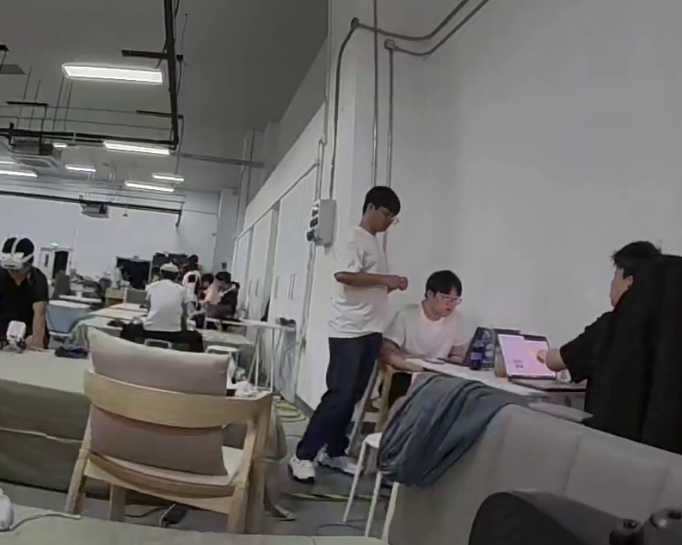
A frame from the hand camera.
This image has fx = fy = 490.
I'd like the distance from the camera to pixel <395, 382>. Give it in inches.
112.6 inches
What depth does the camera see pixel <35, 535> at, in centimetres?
69.4 centimetres
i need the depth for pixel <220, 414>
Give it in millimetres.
1213 millimetres
